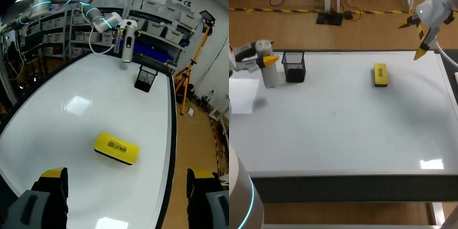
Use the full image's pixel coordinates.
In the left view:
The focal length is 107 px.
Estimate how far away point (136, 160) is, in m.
0.275
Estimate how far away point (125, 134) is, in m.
0.313
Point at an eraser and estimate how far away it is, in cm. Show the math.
Position in the image: (116, 147)
Edges: (95, 140), (137, 157)
Size in pixels = sqrt((137 - 95)^2 + (157 - 140)^2) = 45 px
Actual size ≈ 11.2 cm
Distance = focal length * actual size / size in pixels = 107 * 11.2 / 45 = 26.6 cm
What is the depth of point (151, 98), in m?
0.444
